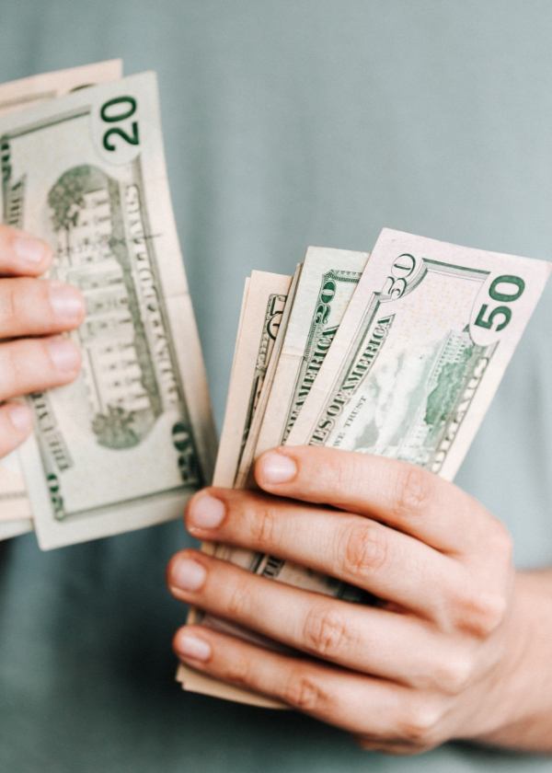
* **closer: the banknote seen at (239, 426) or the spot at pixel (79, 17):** The banknote seen at (239, 426).
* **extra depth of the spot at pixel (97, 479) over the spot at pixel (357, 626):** 6.6 cm.
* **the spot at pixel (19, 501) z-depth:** 29.3 cm.
